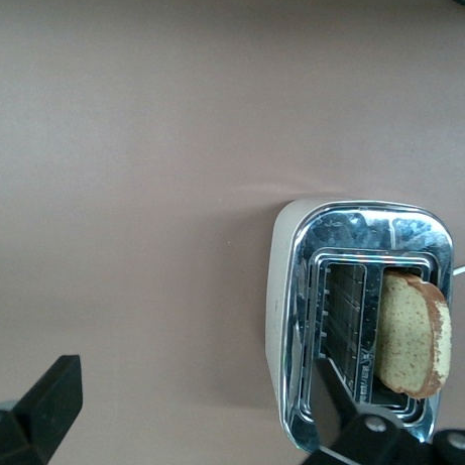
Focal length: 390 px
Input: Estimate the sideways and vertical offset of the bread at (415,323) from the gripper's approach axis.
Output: Go 17.7 cm right and 4.6 cm down.
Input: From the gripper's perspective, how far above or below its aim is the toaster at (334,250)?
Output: Moving 1.4 cm up aligns it.
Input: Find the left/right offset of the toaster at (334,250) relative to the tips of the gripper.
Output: Around 11.1 cm right.
